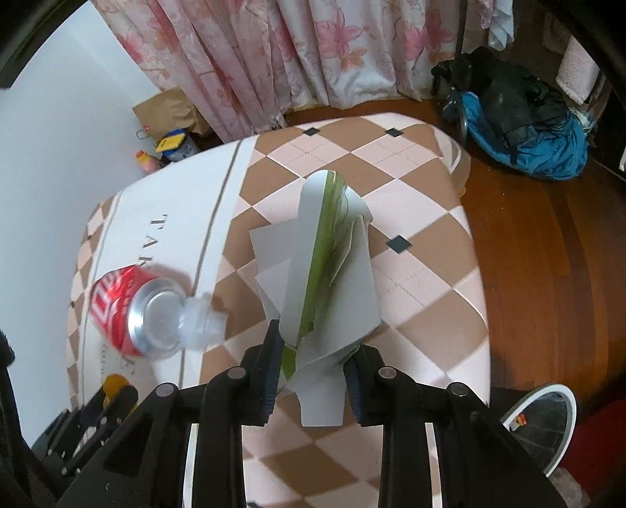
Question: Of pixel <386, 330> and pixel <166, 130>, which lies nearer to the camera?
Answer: pixel <386, 330>

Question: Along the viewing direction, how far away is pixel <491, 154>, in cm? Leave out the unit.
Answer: 53.1

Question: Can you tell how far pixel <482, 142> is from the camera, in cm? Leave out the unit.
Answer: 52.4

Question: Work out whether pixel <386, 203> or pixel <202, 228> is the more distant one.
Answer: pixel <202, 228>

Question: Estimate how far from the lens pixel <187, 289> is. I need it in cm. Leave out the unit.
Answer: 19.0

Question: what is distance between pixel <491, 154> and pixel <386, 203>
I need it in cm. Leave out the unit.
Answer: 68.4

